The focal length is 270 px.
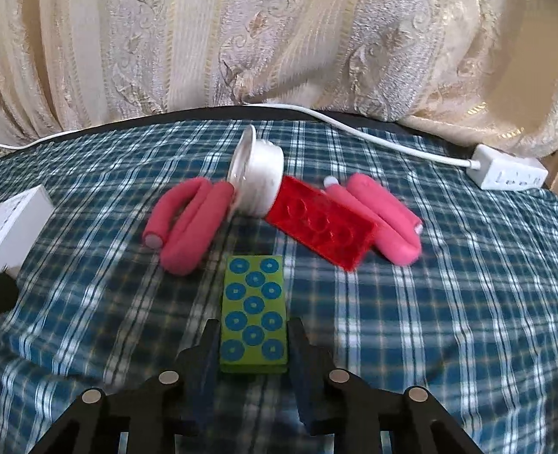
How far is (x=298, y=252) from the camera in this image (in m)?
0.164

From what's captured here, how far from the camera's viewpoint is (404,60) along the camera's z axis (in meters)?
0.209

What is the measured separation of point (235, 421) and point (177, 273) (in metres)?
0.085

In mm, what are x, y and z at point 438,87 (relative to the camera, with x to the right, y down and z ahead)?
(208, -186, 263)

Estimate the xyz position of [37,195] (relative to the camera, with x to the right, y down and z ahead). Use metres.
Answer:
(-0.133, -0.023, 0.102)

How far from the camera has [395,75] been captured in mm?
230

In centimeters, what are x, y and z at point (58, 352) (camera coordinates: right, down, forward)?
(-12.8, 6.9, 10.1)

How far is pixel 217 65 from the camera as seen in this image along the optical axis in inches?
11.26

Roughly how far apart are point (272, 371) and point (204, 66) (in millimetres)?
341

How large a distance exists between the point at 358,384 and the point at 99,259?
0.175 metres

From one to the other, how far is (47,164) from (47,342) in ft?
1.006

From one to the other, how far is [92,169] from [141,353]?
9.33 inches

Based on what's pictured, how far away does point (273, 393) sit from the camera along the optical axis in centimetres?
10.3

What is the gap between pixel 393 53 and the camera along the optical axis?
20.8 cm

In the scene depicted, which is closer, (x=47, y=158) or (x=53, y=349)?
(x=53, y=349)

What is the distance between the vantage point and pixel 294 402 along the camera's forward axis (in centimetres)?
10.0

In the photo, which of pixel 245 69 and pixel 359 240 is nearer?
pixel 359 240

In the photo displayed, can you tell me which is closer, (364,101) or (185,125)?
(364,101)

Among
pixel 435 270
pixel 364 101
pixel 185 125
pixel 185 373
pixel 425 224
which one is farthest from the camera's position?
pixel 185 125

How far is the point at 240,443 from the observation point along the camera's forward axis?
0.084 meters

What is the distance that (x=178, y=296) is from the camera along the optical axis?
0.452 feet

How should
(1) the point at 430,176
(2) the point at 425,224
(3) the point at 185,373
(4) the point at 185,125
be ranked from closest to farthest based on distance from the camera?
(3) the point at 185,373
(2) the point at 425,224
(1) the point at 430,176
(4) the point at 185,125
